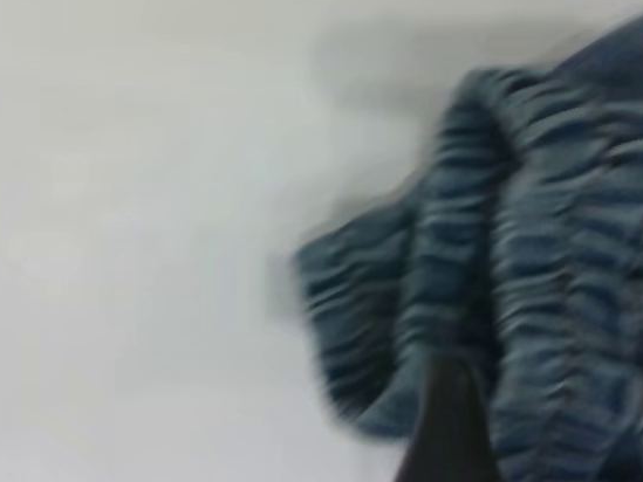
1. What's the camera's distance to point [383, 458]? Measure in centimeters.
Maybe 24.6 cm.
2. How far is point [52, 29] from me, looking through this camera? Measure in centimeters.
Approximately 24.6 cm.
3. Distance from point [244, 400] to point [68, 4]? Measure in centimeters.
Approximately 14.6 cm.
4. More than 32 cm between the camera and point [244, 400]?
No
5. Is the separation between point [312, 358] and the camera under 20 cm?
No
6. Is point [301, 234] more than 40 cm from where the picture was taken?
No
7. Does point [68, 4] fall at a range of less than 10 cm from the camera?
No
